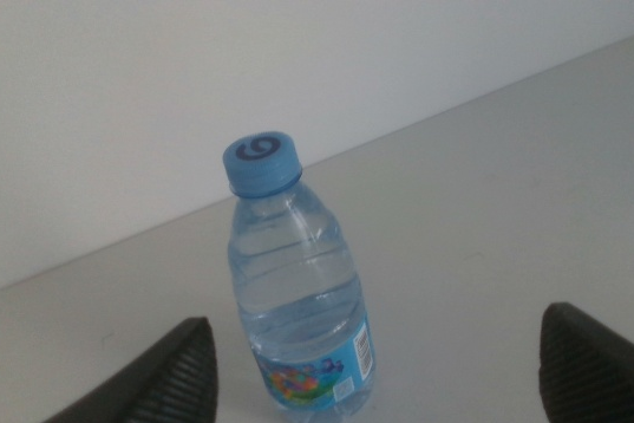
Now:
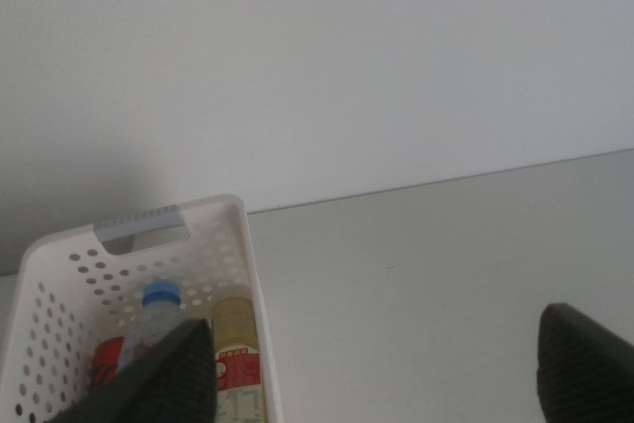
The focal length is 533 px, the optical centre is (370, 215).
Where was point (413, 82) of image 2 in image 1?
[83, 70]
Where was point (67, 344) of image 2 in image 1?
out of view
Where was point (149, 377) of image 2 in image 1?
on the gripper
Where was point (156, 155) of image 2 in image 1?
out of view
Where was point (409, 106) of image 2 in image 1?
[93, 109]
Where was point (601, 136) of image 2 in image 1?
[364, 122]
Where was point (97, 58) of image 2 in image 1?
out of view
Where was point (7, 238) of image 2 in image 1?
out of view
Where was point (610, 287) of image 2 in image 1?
[405, 266]
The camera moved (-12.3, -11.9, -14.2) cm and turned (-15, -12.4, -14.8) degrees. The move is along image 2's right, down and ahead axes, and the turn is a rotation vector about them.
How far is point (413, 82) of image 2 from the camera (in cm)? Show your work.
Match in image 1: (83, 70)
Lens distortion: small
With the camera's turn undone = (83, 70) rotated by (15, 12.4, 14.8) degrees = (257, -134)
Parallax in y = -134 − 82 = -216 px
Pixels from centre = -134 − 215 = -349 px
Depth = (focal length × move down − pixels from centre × move ahead) ÷ parallax = (533 × (-11.9) − (-349) × (-14.2)) ÷ (-216) = (-6342.7 − 4955.8) ÷ (-216) = -11298.5 ÷ (-216) = 52.3 cm
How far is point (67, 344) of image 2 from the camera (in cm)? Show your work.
Match in image 1: out of view, so can't triangulate
Estimated depth ≈ 45.7 cm
